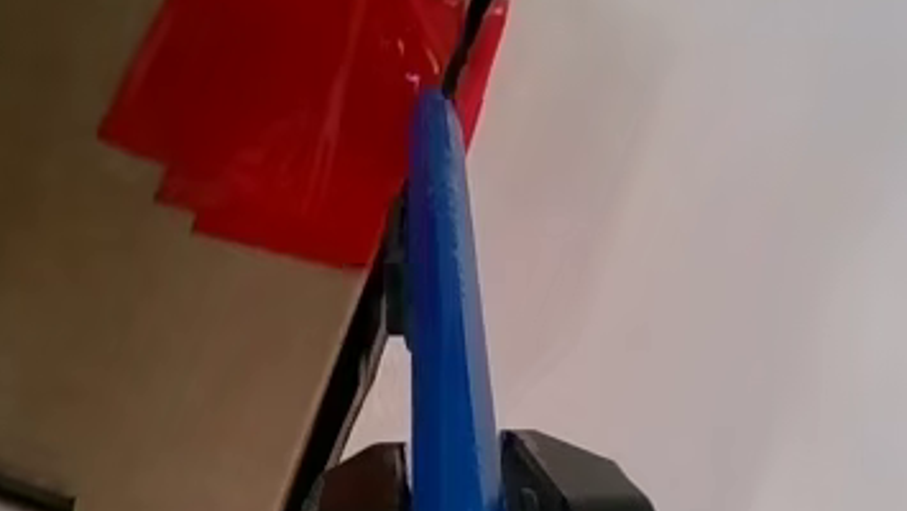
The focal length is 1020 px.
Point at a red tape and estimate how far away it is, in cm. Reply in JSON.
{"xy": [287, 83], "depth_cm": 13.5}
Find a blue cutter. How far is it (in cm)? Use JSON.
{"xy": [450, 438], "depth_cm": 8.0}
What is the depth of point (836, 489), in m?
0.202
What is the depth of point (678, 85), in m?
0.217
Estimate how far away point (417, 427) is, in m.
0.083
